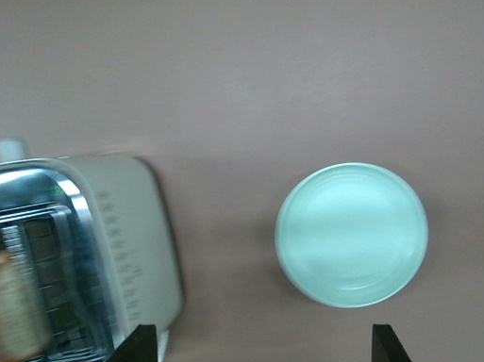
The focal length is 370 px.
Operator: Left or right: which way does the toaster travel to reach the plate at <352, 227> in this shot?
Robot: Right.
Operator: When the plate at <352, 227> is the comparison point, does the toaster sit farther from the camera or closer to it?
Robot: Closer.
